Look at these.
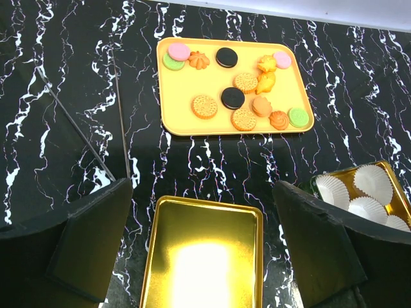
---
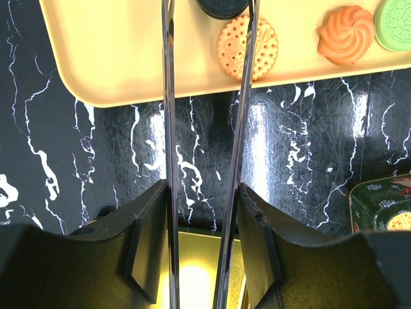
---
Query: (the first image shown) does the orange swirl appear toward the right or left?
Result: right
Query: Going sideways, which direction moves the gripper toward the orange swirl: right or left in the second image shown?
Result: right
